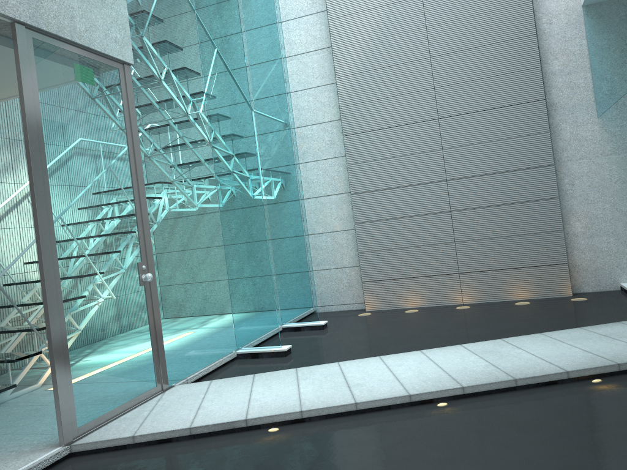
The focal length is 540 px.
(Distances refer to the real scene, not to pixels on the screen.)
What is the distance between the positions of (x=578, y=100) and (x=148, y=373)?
451 centimetres

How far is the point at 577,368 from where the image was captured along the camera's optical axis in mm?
2749

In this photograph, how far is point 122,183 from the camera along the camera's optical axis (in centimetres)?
323

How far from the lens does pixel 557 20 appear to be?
5221mm

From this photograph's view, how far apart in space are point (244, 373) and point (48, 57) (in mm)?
2307

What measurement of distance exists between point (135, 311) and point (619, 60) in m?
3.86

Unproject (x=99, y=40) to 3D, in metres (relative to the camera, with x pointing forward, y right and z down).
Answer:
(3.15, -1.24, -1.02)

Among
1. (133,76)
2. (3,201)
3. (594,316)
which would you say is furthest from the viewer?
(3,201)

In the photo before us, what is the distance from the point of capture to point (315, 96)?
19.7 feet

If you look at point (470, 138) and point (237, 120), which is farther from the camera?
point (470, 138)

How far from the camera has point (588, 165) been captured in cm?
516

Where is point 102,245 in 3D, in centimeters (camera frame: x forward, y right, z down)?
(300, -116, 16)

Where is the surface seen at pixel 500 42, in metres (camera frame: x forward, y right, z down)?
(5.21, 1.80, -1.67)

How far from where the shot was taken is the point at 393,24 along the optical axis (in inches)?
218

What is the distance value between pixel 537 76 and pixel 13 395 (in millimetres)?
5048

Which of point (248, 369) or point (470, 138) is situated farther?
point (470, 138)

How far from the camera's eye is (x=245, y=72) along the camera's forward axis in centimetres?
420

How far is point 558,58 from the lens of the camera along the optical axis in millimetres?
5226

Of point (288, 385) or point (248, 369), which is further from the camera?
point (248, 369)

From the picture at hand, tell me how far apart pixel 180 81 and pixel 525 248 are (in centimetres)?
348

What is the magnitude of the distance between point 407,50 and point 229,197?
2.54m

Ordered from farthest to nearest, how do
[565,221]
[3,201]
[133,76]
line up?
[565,221]
[3,201]
[133,76]

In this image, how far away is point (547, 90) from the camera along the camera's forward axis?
5261 mm
